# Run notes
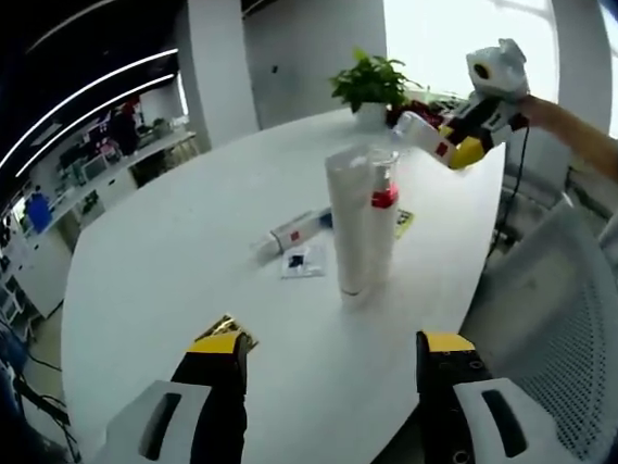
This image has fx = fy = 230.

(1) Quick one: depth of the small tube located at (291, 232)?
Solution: Maybe 0.366 m.
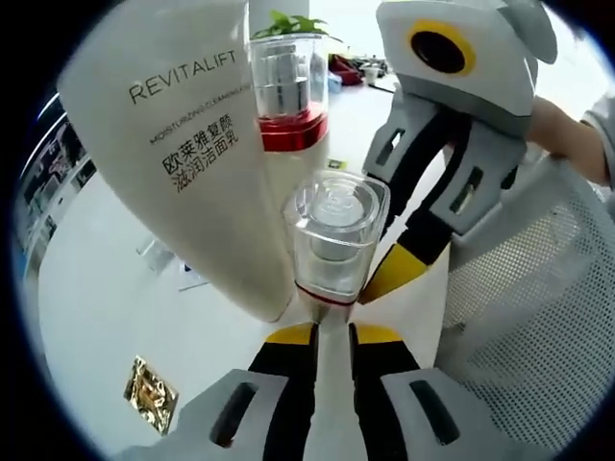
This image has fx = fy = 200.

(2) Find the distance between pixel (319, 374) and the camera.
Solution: 0.125 m, roughly.
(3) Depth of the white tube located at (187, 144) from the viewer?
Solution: The white tube located at (187, 144) sits about 0.033 m away.
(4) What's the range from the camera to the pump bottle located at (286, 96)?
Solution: Somewhere near 0.065 m.
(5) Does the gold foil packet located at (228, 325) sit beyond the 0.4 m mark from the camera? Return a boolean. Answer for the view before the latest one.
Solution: false
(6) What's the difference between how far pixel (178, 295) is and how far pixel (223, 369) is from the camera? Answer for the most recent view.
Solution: It's 0.033 m deeper.
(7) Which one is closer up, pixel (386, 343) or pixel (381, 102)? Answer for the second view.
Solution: Pixel (386, 343), I think.
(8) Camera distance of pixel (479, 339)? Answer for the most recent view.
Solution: Roughly 0.132 m.
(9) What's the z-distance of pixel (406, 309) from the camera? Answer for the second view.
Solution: The depth is 0.155 m.
